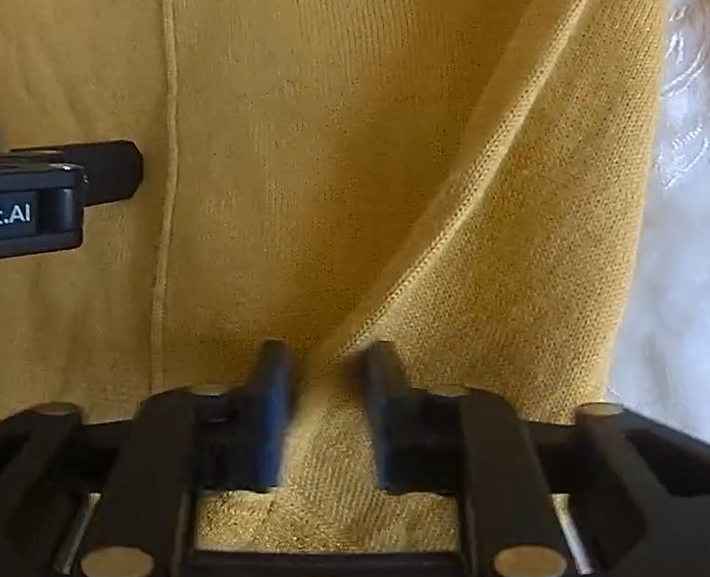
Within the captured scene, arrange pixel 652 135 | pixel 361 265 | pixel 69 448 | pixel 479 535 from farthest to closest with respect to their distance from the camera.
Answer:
1. pixel 361 265
2. pixel 652 135
3. pixel 69 448
4. pixel 479 535

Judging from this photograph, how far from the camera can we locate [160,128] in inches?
8.31

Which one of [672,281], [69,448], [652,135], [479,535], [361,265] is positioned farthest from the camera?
[361,265]

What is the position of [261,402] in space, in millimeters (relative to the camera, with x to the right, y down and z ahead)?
(-14, 18, 108)

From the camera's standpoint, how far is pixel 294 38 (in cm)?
19.6

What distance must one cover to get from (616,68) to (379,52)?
7.4 centimetres

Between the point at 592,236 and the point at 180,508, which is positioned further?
the point at 592,236

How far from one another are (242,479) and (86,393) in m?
0.12

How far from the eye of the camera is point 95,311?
0.21m

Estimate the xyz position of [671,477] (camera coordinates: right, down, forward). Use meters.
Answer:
(0.041, 0.026, 0.083)

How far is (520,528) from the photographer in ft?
0.22

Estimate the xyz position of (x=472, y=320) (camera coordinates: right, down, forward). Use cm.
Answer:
(2.5, 0.7, 14.8)

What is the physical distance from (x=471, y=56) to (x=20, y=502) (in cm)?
15.8

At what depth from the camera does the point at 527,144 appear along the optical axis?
0.468ft

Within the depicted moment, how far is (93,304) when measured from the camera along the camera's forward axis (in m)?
0.21

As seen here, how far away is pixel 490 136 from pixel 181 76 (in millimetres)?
111

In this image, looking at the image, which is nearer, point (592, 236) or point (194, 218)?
point (592, 236)

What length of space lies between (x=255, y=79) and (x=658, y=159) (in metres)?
0.12

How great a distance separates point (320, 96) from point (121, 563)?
157 mm

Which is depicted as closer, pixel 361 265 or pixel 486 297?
pixel 486 297

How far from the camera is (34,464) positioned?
77mm

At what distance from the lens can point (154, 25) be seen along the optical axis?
0.21 m

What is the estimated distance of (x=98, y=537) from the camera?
0.209 ft
